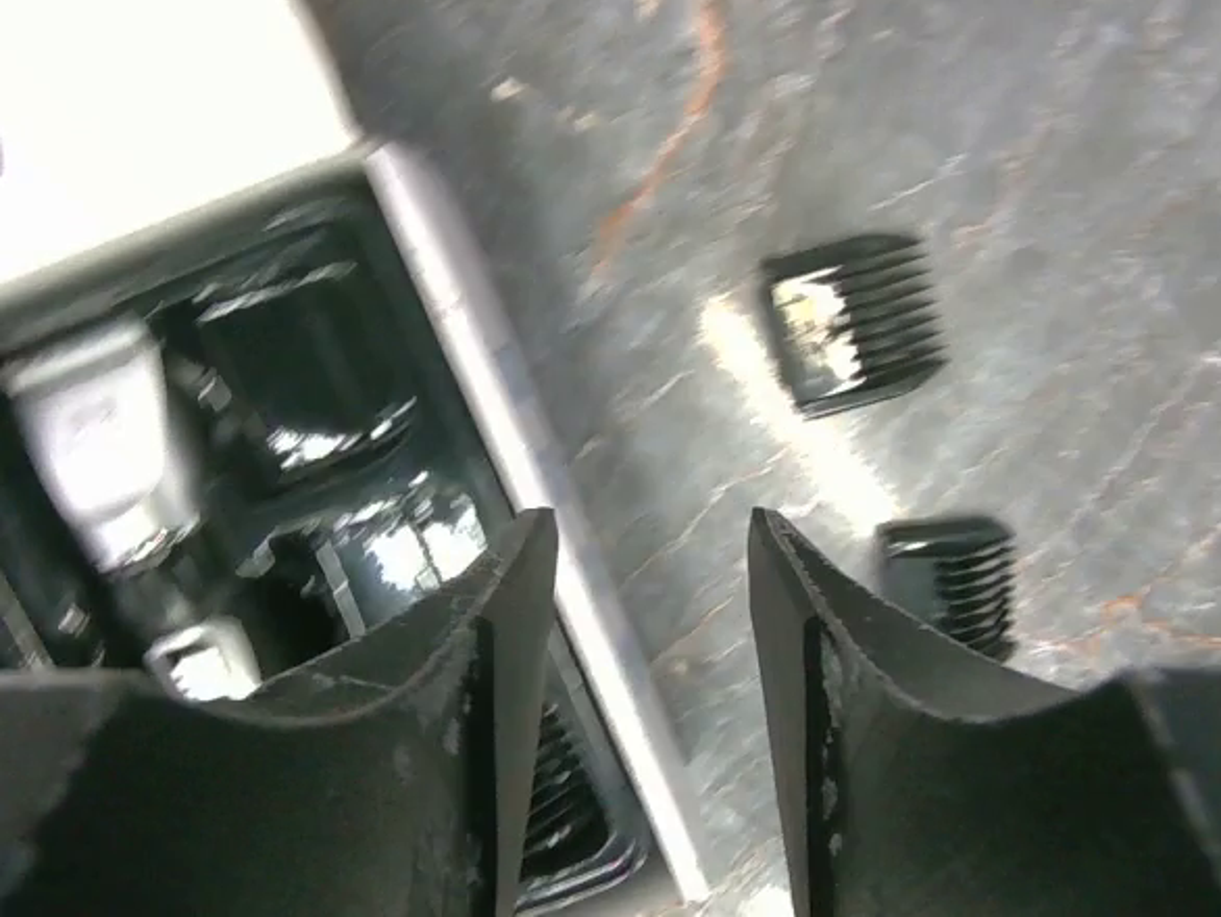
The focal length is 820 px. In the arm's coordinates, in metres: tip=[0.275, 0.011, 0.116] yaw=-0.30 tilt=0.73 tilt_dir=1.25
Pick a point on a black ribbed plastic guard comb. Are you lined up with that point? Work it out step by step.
Black ribbed plastic guard comb: pixel (849, 307)
Going straight down, the gripper lands at: (649, 440)
Error right in the image ≈ 0.060 m
Error up in the image ≈ 0.040 m
Image right, in the arm's axes = (cos(yaw), sin(yaw)) = (cos(-0.30), sin(-0.30)) = (0.955, -0.296)
Image up, in the arm's axes = (-sin(yaw), cos(yaw)) = (0.296, 0.955)
Move = error right · image right + error up · image up = 0.060 · (0.955, -0.296) + 0.040 · (0.296, 0.955) = (0.069, 0.020) m
Target = tip + move = (0.275, 0.011) + (0.069, 0.020) = (0.344, 0.031) m
Length of the move = √(0.069² + 0.020²) = 0.072 m
Lined up (within 0.02 m)? 0.072 ≥ 0.02, so no
